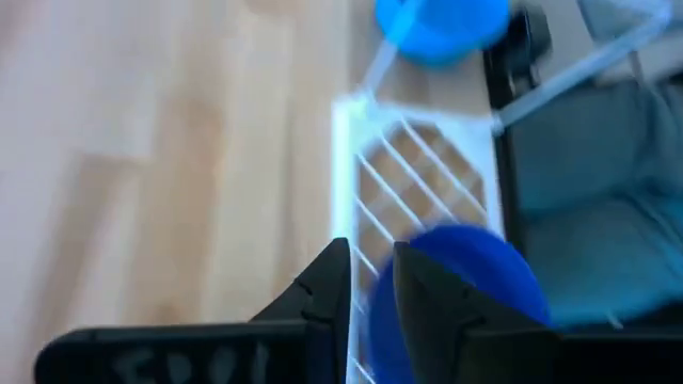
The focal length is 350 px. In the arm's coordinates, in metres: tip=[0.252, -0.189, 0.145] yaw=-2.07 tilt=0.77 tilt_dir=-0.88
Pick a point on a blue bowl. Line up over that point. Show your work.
Blue bowl: pixel (467, 239)
Going straight down, the gripper lands at: (290, 291)
Gap right in the image: about 0.084 m
Gap up in the image: about 0.024 m
Image right, in the arm's axes = (cos(yaw), sin(yaw)) = (cos(-2.07), sin(-2.07)) = (-0.479, -0.878)
Image up, in the arm's axes = (-sin(yaw), cos(yaw)) = (0.878, -0.479)
Move = gap right * image right + gap up * image up = 0.084 * (-0.479, -0.878) + 0.024 * (0.878, -0.479) = (-0.019, -0.085) m
New position = tip + move = (0.252, -0.189) + (-0.019, -0.085) = (0.233, -0.274) m
Length of the move = sqrt((-0.019)^2 + (-0.085)^2) = 0.087 m
Lined up already (within 0.02 m)? 0.087 >= 0.02, so no
